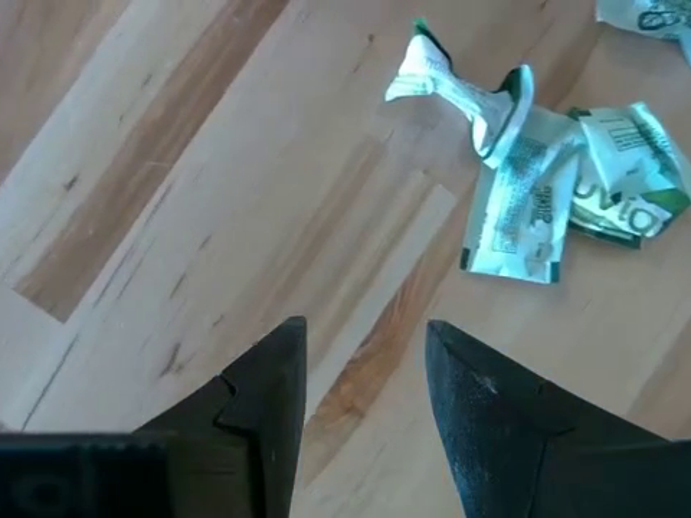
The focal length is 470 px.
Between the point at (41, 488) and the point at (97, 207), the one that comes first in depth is the point at (41, 488).
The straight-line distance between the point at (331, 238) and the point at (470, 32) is 88 mm.
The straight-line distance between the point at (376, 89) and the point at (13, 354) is 154 mm.
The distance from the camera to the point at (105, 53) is 156 mm.
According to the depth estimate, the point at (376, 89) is 163 mm from the camera.
